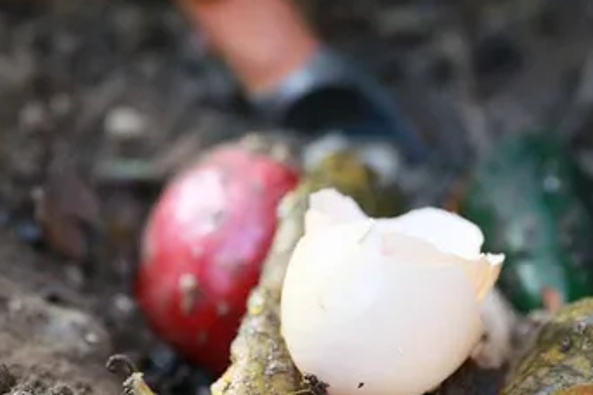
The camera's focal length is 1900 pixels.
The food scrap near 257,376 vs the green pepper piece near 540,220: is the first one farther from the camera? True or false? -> False
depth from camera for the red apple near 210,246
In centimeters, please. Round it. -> About 46 cm
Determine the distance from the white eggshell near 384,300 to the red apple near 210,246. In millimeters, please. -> About 76 mm
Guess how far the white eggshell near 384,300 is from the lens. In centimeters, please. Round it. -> About 40 cm
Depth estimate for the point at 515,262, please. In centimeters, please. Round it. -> About 48 cm
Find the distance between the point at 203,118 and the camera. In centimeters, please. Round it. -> About 57 cm
